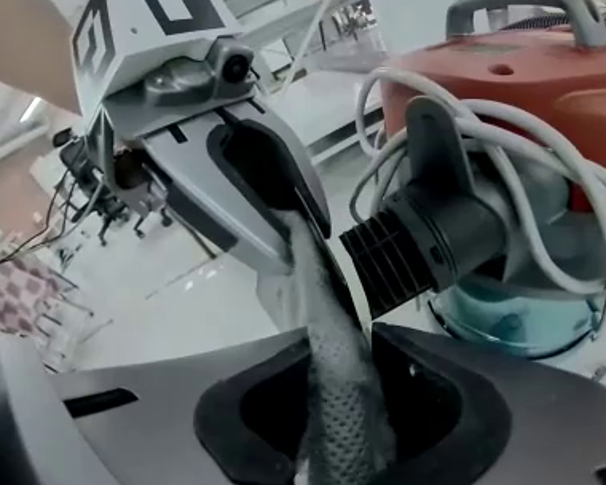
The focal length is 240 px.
Query: Find the distance between the spot at column 436, row 8 and the camera. Roughly is fine. Reply in plain English.
Result: Somewhere near 37 centimetres.
Query: If you measured from the camera, would the spot at column 330, row 134 or the spot at column 160, row 287 be closer? Reply in plain English.
Result: The spot at column 330, row 134 is nearer.
Query: is the spot at column 319, row 142 closer than 50 centimetres to the camera
Yes or no?
Result: no
Query: For my depth test, please say which of the spot at column 327, row 114 and the spot at column 319, row 139 is the farther object. Reply in plain English.
Result: The more distant is the spot at column 327, row 114.
Query: For the log: distance between the spot at column 165, row 308 and the spot at column 160, row 287? Roughly is fine. Reply in plain English.
Result: Estimated: 14 centimetres.
Query: In this image, is the spot at column 165, row 308 over 50 centimetres away from the camera? Yes or no?
Result: yes
Query: If you measured straight from the spot at column 436, row 8 to the spot at column 319, row 139 with a ruler, what would you get? Roughly is fine. Reply in plain English.
Result: That's roughly 55 centimetres.
